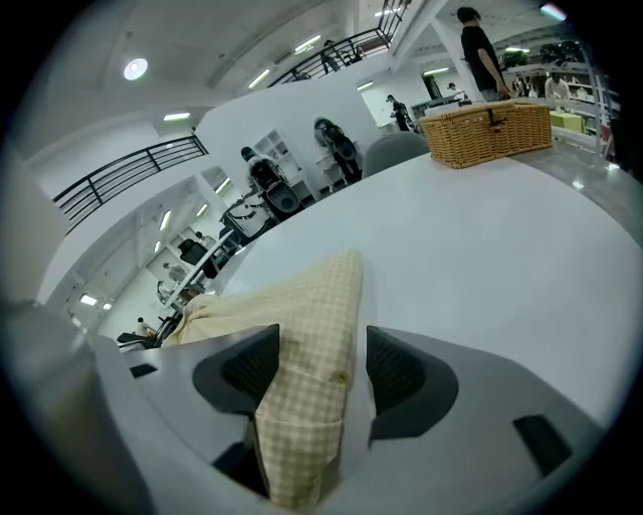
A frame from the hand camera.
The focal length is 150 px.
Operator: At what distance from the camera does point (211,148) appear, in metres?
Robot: 3.21
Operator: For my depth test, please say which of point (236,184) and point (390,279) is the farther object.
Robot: point (236,184)
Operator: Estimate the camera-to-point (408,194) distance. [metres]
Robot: 0.23
